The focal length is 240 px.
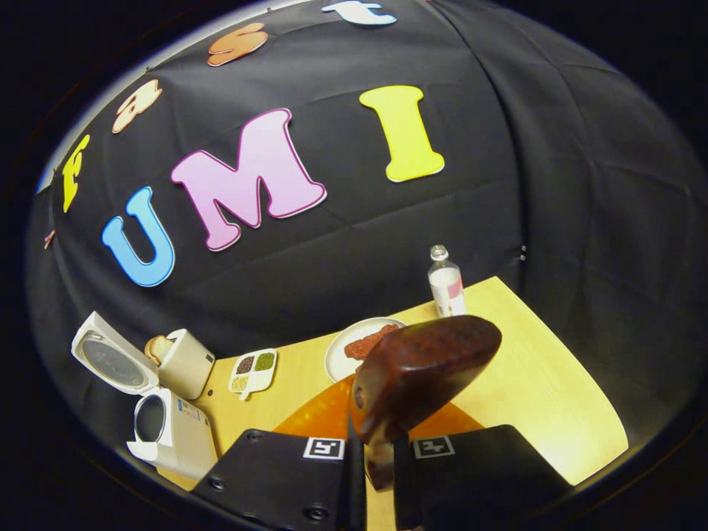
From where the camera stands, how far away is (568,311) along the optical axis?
23.10 inches

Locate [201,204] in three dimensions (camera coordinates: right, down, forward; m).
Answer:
(-0.404, -0.182, 0.512)

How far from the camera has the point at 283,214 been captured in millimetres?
565

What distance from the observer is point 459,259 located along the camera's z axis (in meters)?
0.699

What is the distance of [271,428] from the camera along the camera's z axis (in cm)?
36.2

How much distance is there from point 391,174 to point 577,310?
816mm

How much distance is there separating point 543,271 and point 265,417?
3.286ft

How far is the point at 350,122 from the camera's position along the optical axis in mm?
480

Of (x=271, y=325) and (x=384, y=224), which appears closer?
(x=384, y=224)

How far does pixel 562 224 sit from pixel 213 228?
1.016 metres

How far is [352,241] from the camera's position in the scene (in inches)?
24.42

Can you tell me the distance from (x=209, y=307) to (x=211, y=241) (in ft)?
0.825

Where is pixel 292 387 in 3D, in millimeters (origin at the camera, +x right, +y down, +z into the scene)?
(-147, 311, 461)

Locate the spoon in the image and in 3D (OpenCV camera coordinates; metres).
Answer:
(418, 372), at (0.014, 0.027, 0.046)

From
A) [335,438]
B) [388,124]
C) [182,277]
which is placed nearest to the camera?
[335,438]

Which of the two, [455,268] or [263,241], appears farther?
[263,241]

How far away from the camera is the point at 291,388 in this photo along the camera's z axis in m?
0.459

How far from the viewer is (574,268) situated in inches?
20.27
